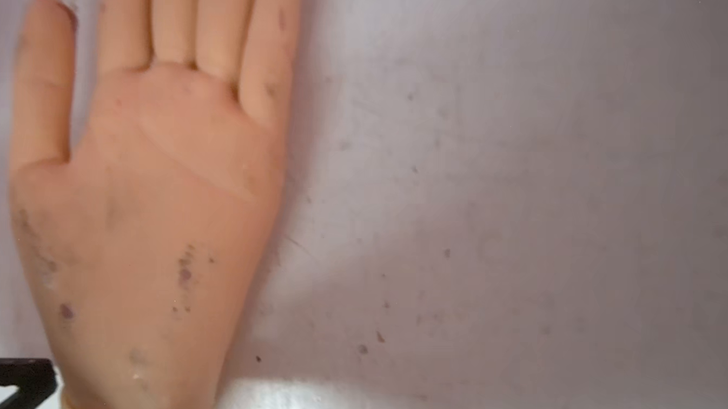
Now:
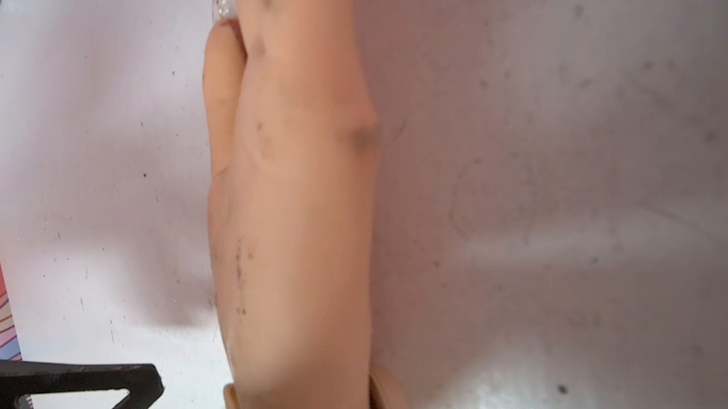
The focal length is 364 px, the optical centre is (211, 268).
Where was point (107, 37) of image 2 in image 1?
out of view
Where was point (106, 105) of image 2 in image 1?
out of view
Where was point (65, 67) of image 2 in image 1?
out of view
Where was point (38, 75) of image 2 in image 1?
out of view
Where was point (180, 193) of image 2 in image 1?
out of view
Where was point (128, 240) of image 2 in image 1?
out of view
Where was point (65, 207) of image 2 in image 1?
out of view
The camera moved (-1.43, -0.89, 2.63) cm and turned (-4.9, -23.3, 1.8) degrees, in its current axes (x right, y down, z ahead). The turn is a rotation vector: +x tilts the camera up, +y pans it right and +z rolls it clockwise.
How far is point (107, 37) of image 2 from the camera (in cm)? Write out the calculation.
Same point in image 1: out of view, so can't triangulate
Depth by eye ≈ 20.8 cm
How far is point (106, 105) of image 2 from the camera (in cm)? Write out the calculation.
Same point in image 1: out of view, so can't triangulate
Depth by eye ≈ 22.3 cm
